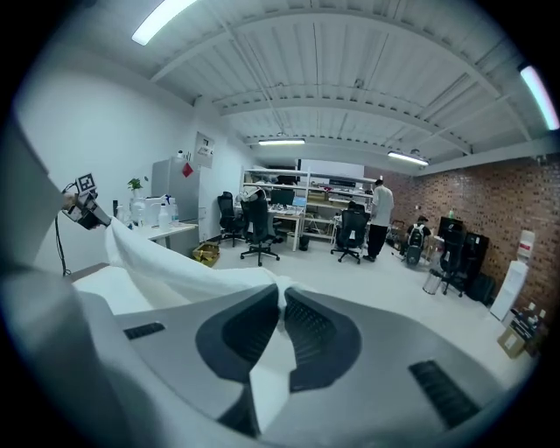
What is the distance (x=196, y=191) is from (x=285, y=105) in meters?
2.039

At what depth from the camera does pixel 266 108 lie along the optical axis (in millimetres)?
1894

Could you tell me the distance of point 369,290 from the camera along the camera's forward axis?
4.943 ft

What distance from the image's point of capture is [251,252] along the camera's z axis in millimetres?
2194

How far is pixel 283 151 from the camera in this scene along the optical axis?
12.445 ft

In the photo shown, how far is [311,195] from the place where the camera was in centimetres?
331.9

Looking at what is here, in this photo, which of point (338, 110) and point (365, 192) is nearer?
point (338, 110)

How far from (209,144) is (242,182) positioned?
1637 mm

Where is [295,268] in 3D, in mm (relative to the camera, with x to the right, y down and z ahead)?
(211, 719, 2021)

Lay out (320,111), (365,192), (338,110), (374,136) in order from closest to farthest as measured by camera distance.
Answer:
1. (338,110)
2. (320,111)
3. (374,136)
4. (365,192)

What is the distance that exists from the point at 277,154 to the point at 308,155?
958 millimetres

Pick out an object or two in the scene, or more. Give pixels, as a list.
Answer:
- cloth (175, 267)

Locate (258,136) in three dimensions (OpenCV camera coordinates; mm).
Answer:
(-691, -2563, 3427)

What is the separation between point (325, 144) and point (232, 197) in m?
2.766

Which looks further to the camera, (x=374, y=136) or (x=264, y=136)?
(x=264, y=136)

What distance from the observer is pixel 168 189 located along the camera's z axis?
1.271m

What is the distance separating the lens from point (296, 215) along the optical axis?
2643 millimetres

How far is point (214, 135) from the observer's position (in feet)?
7.012
